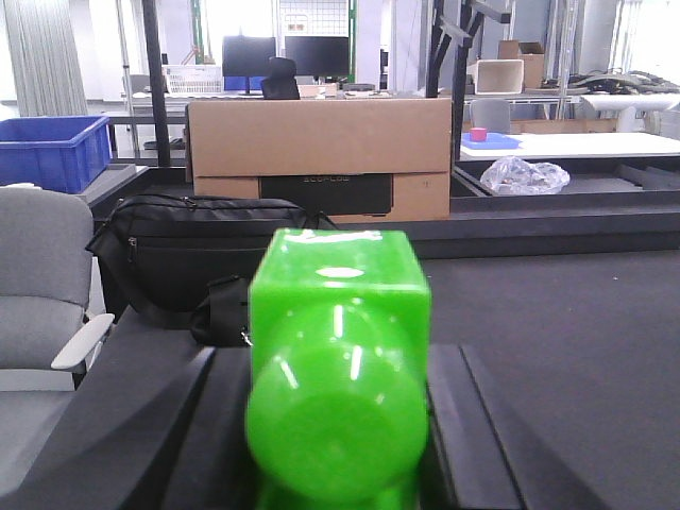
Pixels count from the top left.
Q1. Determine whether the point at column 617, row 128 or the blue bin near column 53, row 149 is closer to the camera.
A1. the blue bin near column 53, row 149

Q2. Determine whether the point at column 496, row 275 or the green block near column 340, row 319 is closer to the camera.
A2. the green block near column 340, row 319

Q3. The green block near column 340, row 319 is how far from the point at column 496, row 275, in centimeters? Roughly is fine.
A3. 86 centimeters

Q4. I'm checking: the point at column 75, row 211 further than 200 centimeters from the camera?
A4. no

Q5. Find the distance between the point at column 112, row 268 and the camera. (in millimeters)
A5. 717 millimeters

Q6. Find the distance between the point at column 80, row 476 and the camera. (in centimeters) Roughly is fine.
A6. 7 centimeters

